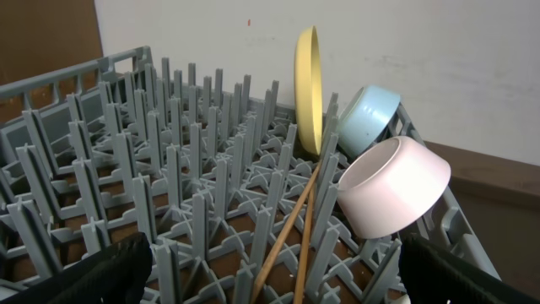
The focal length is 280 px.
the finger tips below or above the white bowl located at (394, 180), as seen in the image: Below.
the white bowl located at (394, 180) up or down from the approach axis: Down.
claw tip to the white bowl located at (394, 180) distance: 18.3 centimeters.
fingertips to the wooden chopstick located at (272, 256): 16.2 centimeters.
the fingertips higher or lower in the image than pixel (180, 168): Lower.
